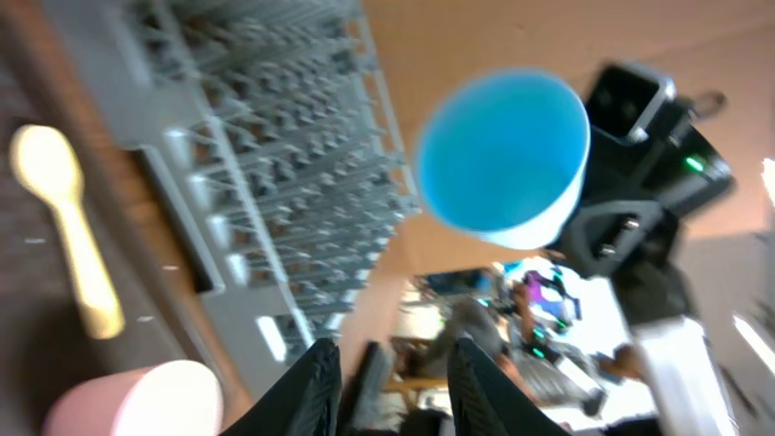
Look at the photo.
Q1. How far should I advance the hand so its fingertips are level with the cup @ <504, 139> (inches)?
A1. about 5.2 inches

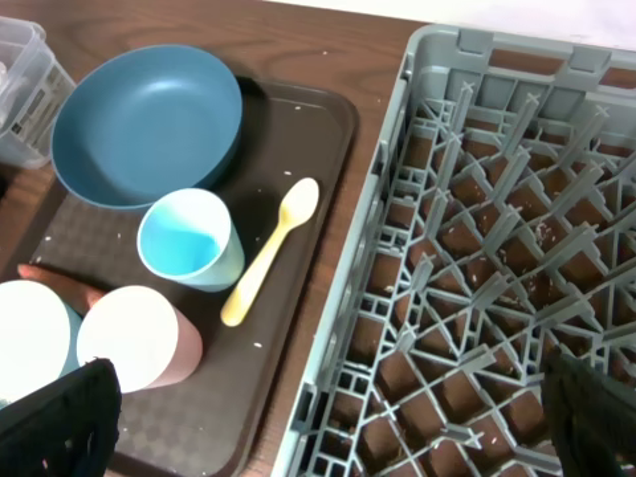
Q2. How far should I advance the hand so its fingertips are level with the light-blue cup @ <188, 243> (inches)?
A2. about 10.8 inches

